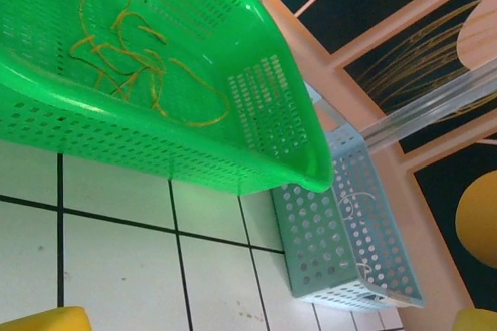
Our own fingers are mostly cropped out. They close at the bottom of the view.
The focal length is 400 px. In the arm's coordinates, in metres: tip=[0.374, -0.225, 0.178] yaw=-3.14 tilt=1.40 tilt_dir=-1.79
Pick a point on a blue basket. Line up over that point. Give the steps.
Blue basket: at (347, 262)
Going straight down, the gripper lands: below the picture
Gap right in the picture ≈ 0.235 m
Gap up in the picture ≈ 0.196 m
Picture right, in the arm's axes = (cos(yaw), sin(yaw)) = (cos(-3.14), sin(-3.14)) = (-1.000, -0.002)
Picture up, in the arm's axes = (-sin(yaw), cos(yaw)) = (0.002, -1.000)
Move = gap right · picture right + gap up · picture up = 0.235 · (-1.000, -0.002) + 0.196 · (0.002, -1.000) = (-0.235, -0.196) m
Target = tip + move = (0.374, -0.225) + (-0.235, -0.196) = (0.139, -0.421) m
Length of the move = √((-0.235)² + (-0.196)²) = 0.306 m
Lined up to begin with (within 0.02 m)? 0.306 ≥ 0.02, so no
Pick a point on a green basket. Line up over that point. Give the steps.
Green basket: at (17, 88)
Going straight down, the gripper lands: below the picture
Gap right in the picture ≈ -0.071 m
Gap up in the picture ≈ 0.097 m
Picture right, in the arm's axes = (cos(yaw), sin(yaw)) = (cos(-3.14), sin(-3.14)) = (-1.000, -0.002)
Picture up, in the arm's axes = (-sin(yaw), cos(yaw)) = (0.002, -1.000)
Move = gap right · picture right + gap up · picture up = -0.071 · (-1.000, -0.002) + 0.097 · (0.002, -1.000) = (0.071, -0.097) m
Target = tip + move = (0.374, -0.225) + (0.071, -0.097) = (0.445, -0.322) m
Length of the move = √(0.071² + (-0.097)²) = 0.120 m
Lined up to begin with (within 0.02 m)? 0.120 ≥ 0.02, so no
